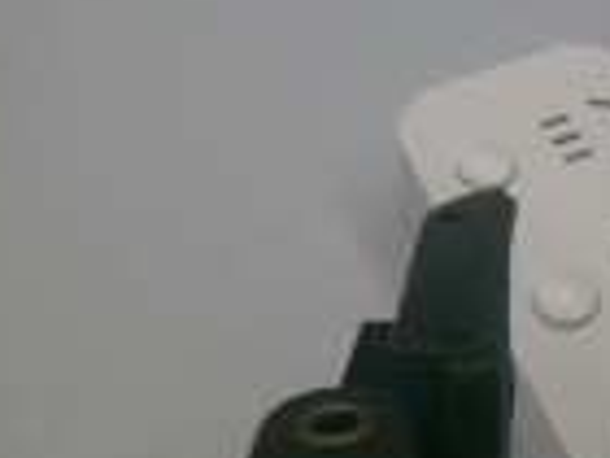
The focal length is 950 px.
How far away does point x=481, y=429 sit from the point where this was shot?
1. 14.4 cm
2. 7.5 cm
2
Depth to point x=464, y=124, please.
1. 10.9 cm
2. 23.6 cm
2
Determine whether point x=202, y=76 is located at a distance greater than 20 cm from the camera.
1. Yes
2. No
1
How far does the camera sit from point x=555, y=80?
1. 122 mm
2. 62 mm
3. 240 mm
3
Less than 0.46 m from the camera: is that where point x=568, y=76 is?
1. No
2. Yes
2
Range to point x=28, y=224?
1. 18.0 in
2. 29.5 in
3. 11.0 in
3
